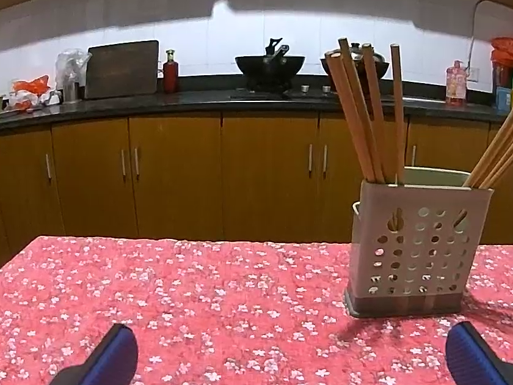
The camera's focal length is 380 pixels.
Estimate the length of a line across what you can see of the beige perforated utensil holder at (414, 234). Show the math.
Real size ≈ 15.7 cm
Edge pixels: (411, 315), (425, 167)
Apparent size = √((425 − 411)² + (315 − 167)²) = 149 px
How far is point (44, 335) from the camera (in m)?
0.306
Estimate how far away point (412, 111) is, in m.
1.461
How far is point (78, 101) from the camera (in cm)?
169.6
